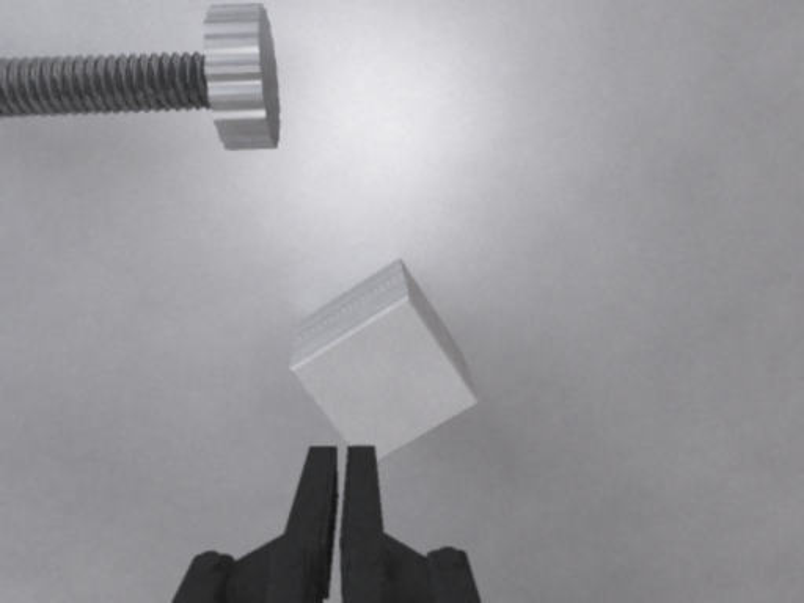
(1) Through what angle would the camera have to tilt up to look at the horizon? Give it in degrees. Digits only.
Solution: 70
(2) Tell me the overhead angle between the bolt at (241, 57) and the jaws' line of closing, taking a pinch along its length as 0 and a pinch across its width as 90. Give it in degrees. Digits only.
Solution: 2
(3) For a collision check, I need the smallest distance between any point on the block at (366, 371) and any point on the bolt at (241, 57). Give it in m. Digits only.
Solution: 0.052
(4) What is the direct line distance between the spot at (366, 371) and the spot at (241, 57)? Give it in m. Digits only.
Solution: 0.091
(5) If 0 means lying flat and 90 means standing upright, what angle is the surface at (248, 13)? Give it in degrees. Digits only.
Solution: 65
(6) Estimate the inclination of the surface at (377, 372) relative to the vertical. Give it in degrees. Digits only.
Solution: 90
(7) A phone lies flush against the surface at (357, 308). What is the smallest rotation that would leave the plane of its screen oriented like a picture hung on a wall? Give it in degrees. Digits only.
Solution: 0
